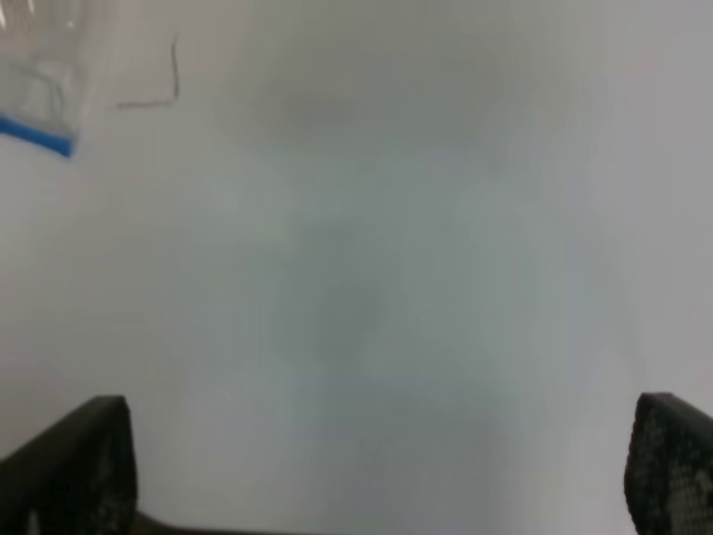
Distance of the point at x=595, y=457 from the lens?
39.0 cm from the camera.
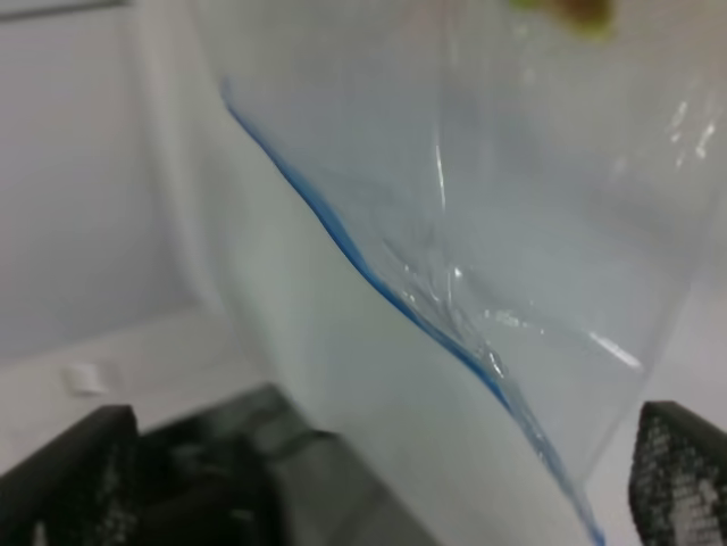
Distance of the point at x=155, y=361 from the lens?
149.2 cm from the camera.
